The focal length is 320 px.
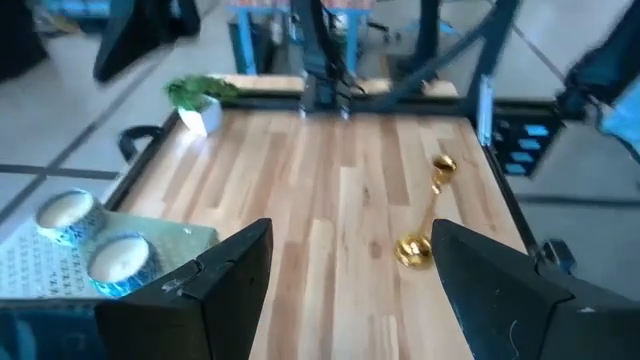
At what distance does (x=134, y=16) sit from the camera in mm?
244

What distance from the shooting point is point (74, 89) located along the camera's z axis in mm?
2591

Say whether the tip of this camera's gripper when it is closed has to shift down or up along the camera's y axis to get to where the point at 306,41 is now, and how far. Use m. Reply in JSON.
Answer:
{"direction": "up", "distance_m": 0.328}

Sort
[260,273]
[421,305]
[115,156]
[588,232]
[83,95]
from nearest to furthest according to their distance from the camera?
1. [260,273]
2. [421,305]
3. [588,232]
4. [115,156]
5. [83,95]

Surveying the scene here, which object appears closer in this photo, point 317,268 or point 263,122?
point 317,268

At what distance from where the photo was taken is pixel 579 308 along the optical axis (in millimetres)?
54

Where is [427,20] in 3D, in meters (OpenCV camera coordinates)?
(0.729, -1.124, 2.221)

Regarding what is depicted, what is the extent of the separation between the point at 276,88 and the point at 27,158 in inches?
78.29

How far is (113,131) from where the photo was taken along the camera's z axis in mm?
2180

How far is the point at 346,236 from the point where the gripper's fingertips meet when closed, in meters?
0.46

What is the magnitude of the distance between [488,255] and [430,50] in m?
2.61

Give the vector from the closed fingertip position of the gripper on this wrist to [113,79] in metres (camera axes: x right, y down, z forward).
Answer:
(-0.167, -0.097, 0.131)

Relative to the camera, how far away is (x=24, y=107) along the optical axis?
2.38 meters

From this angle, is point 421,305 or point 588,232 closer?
point 421,305

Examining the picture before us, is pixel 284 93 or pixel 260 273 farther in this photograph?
pixel 284 93

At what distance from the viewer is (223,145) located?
744mm

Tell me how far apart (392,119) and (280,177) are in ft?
1.12

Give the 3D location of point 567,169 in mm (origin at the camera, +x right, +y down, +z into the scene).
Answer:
(1556, -87, 2030)

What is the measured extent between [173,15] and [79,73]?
3.32 meters

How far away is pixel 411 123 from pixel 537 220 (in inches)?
53.72

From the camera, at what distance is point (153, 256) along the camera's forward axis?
329 mm

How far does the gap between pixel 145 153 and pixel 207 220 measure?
0.24 meters

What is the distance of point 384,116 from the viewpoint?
83.3 centimetres

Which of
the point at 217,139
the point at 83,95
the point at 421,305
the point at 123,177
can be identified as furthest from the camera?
the point at 83,95

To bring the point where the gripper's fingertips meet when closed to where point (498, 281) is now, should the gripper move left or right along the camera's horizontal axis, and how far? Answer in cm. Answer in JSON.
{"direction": "right", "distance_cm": 2.9}

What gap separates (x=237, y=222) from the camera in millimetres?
583

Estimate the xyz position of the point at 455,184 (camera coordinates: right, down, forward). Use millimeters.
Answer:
(269, 3, 651)
